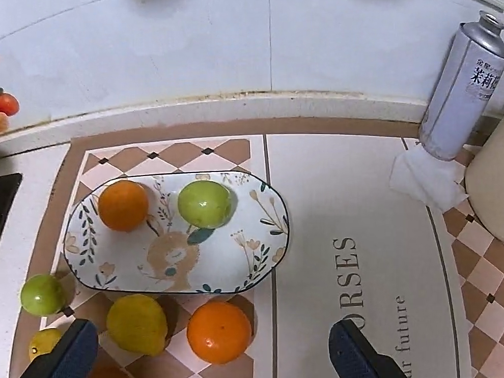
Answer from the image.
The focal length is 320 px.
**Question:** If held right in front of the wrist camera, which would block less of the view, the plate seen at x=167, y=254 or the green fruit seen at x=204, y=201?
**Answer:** The green fruit.

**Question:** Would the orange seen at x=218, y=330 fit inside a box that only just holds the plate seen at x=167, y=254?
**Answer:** Yes.

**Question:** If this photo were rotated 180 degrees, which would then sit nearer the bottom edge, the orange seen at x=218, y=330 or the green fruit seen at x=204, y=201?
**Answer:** The green fruit.

